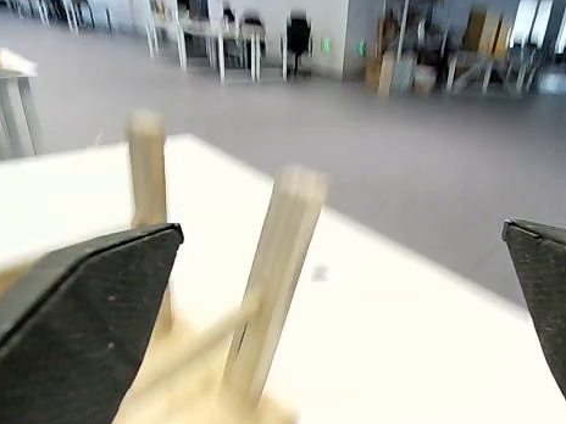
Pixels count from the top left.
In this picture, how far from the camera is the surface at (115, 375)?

79mm

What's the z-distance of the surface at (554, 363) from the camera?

73mm

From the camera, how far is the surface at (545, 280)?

74mm

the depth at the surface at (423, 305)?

470mm

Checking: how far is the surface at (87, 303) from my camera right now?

72mm

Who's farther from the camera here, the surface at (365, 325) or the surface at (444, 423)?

The surface at (365, 325)

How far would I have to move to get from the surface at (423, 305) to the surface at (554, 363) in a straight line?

427mm

